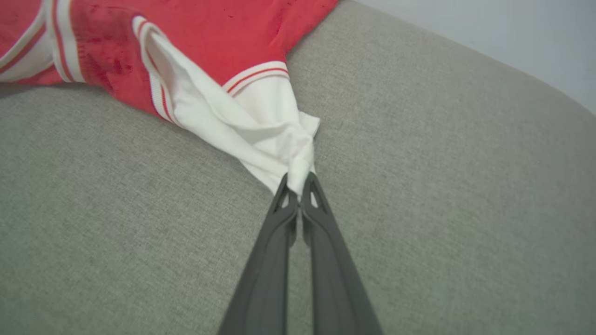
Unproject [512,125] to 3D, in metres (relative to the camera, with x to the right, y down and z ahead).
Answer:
(0.218, -0.040, 0.221)

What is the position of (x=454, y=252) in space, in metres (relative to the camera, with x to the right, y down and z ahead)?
(0.109, 0.060, 0.153)

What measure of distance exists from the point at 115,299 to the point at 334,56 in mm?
254

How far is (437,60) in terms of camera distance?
10.10 inches

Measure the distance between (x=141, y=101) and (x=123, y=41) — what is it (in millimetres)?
45

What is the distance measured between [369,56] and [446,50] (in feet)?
0.39

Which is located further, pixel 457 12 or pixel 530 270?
pixel 457 12

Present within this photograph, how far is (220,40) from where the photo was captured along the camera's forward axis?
7.90 inches

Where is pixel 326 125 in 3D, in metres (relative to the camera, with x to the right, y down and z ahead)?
(0.024, -0.032, 0.185)

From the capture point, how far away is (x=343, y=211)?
15.6 centimetres

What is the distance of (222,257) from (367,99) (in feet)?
0.56

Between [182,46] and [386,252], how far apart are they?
0.23m

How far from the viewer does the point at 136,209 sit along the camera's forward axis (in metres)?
0.14

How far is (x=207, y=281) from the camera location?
131 millimetres

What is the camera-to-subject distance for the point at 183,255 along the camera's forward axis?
13.6cm

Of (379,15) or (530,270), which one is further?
(379,15)

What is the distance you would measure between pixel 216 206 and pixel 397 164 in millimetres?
138

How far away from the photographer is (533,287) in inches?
5.89

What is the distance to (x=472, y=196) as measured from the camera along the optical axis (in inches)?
6.89

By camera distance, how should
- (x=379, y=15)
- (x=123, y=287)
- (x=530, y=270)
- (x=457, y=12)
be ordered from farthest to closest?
(x=457, y=12) → (x=379, y=15) → (x=530, y=270) → (x=123, y=287)

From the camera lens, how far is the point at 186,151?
0.529ft

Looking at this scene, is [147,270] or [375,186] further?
[375,186]

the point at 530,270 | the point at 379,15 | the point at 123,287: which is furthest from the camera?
the point at 379,15
